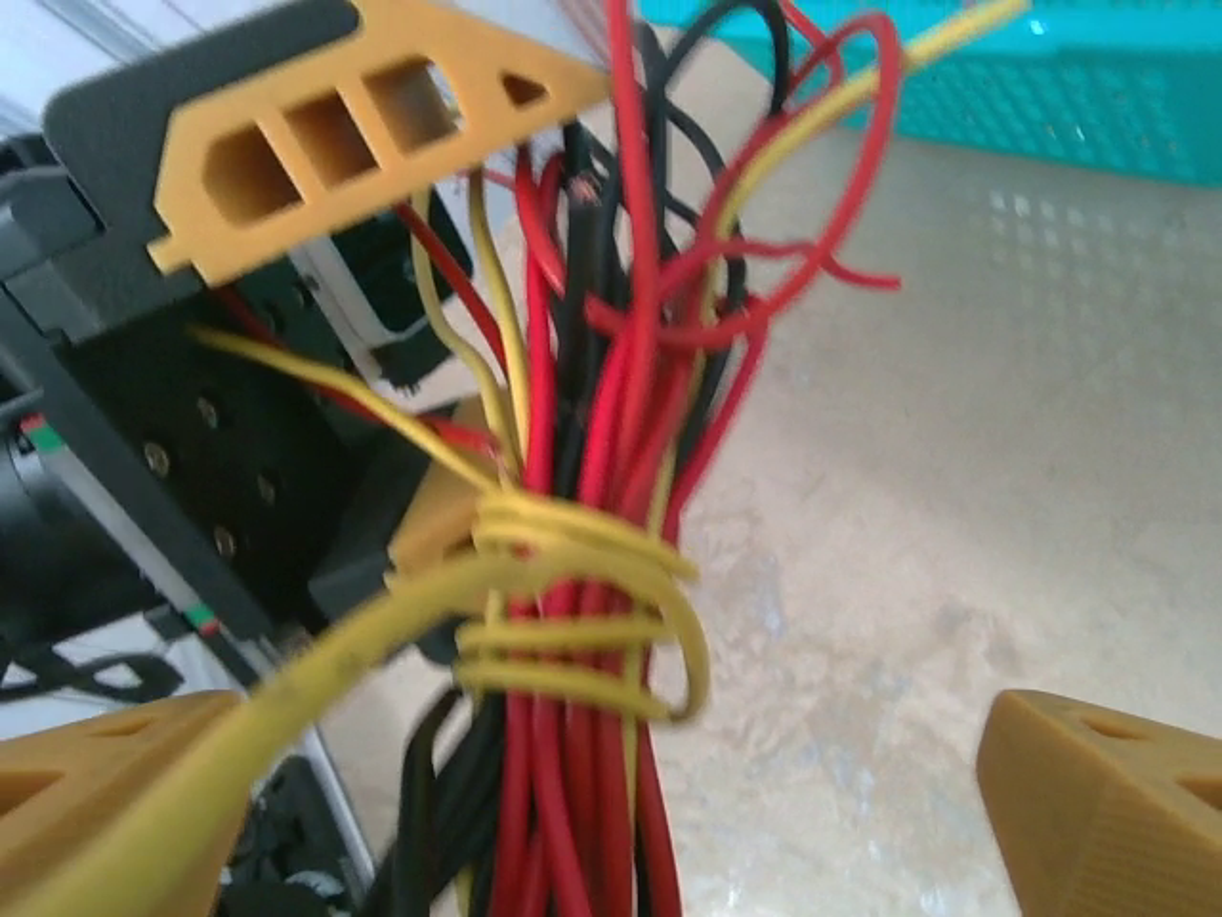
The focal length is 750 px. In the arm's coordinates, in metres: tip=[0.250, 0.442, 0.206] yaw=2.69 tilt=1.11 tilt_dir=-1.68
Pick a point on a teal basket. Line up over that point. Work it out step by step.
Teal basket: at (1093, 85)
Spot straight below the gripper: (612, 725)
Error right in the image ~ 0.096 m
Error up in the image ~ 0.190 m
Image right, in the arm's axes = (cos(yaw), sin(yaw)) = (cos(2.69), sin(2.69)) = (-0.900, 0.436)
Image up, in the arm's axes = (-sin(yaw), cos(yaw)) = (-0.436, -0.900)
Move = error right * image right + error up * image up = 0.096 * (-0.900, 0.436) + 0.190 * (-0.436, -0.900) = (-0.169, -0.129) m
Goal = tip + move = (0.250, 0.442) + (-0.169, -0.129) = (0.081, 0.313) m
Length of the move = sqrt((-0.169)**2 + (-0.129)**2) = 0.213 m
Lined up to begin with (within 0.02 m)? 0.213 >= 0.02, so no
